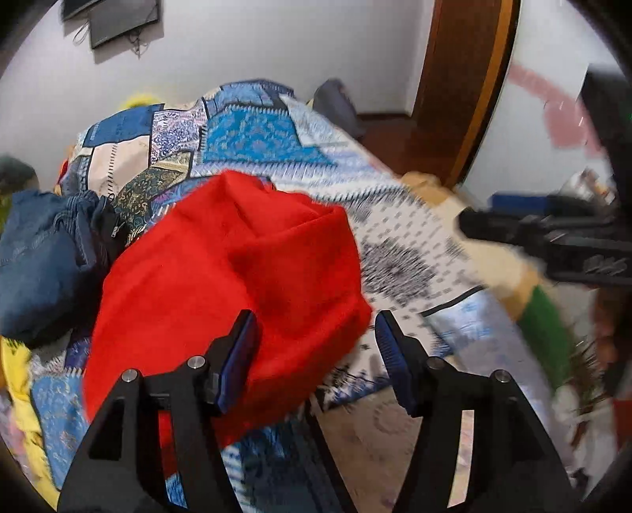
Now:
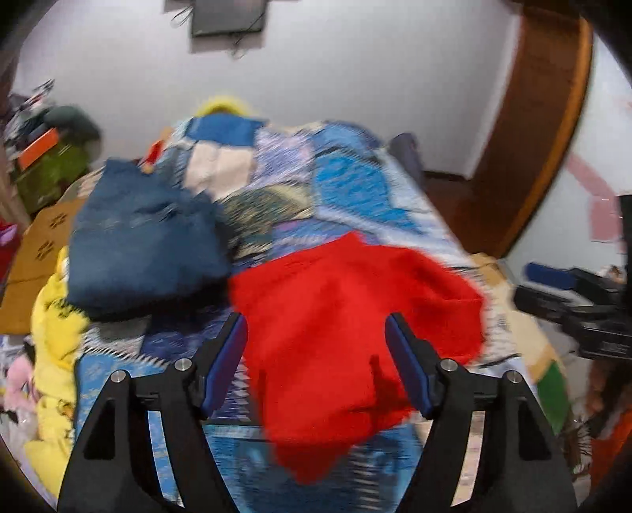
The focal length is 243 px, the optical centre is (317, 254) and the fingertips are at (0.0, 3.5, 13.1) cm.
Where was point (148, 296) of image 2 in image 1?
[47, 308]
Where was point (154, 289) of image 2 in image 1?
[49, 300]
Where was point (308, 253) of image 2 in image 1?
[165, 218]
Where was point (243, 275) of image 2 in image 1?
[117, 262]
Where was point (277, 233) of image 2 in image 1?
[155, 206]
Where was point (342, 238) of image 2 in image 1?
[198, 189]
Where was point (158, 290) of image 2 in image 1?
[51, 300]
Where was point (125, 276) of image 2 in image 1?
[27, 295]
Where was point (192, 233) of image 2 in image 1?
[76, 235]
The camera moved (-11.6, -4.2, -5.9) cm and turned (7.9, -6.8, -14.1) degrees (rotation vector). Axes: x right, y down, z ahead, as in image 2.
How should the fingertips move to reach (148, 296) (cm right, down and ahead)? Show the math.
Match in image 1: (47, 308)
Lens distortion: too large to triangulate
Estimated depth ≈ 23.5 cm
Right of the camera ≈ -20.0 cm
Down from the camera ≈ 5.0 cm
Offset = (right, down, depth) - fingertips = (-20.0, 5.0, 23.5) - (0.0, 3.5, 13.1) = (-20.0, 1.5, 10.4) cm
Between the fingers? no
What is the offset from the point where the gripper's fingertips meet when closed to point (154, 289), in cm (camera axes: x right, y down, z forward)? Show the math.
Match in image 1: (49, 300)
Lens distortion: too large to triangulate
Estimated depth ≈ 23.9 cm
Right of the camera ≈ -19.2 cm
Down from the camera ≈ 4.2 cm
Offset = (right, down, depth) - fingertips = (-19.2, 4.2, 23.9) - (0.0, 3.5, 13.1) = (-19.2, 0.7, 10.8) cm
Between the fingers? no
